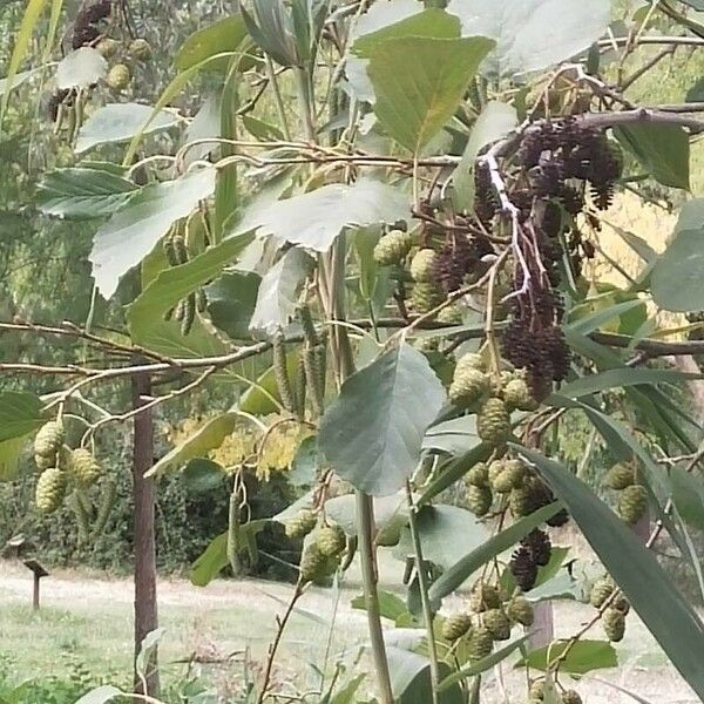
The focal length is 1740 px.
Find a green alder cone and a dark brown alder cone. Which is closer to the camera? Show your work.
Green alder cone: pixel (493, 422), depth ≈ 64.8 cm
Dark brown alder cone: pixel (523, 569), depth ≈ 80.7 cm
Depths: 64.8 < 80.7
Answer: green alder cone
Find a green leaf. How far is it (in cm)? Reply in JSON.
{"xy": [326, 212], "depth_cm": 64.8}
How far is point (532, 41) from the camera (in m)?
0.681
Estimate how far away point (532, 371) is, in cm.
62.8
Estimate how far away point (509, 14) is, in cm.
69.1
